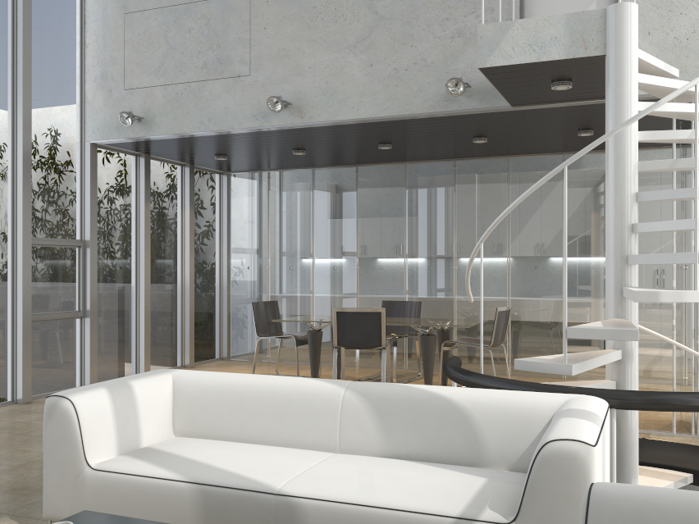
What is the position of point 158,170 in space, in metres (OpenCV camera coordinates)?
(-2.41, -1.16, 9.21)

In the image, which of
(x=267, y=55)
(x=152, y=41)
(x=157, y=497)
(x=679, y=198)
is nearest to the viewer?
(x=157, y=497)

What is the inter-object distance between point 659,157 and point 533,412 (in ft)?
19.3

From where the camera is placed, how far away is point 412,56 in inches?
257

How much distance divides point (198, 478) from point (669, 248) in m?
6.65

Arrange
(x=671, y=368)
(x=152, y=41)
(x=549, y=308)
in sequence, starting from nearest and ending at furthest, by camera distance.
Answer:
(x=152, y=41)
(x=671, y=368)
(x=549, y=308)

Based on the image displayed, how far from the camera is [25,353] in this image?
7.11 metres

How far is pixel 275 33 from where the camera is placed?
7.07 m

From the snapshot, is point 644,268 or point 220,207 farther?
point 220,207

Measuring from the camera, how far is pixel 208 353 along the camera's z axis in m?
10.2

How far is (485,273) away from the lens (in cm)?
903

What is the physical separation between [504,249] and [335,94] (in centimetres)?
328

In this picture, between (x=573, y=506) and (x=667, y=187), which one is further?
(x=667, y=187)

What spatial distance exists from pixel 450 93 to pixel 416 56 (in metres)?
0.58

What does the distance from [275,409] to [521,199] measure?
5.87ft

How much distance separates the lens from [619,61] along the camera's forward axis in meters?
4.62

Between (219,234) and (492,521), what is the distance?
8.22 m

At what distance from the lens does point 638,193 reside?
15.1 ft

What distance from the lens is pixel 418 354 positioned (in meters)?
8.65

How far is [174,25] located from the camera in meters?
7.53

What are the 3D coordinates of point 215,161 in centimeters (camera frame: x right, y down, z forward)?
(-172, -129, 936)

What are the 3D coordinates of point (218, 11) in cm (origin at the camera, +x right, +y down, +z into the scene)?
(-131, -251, 732)
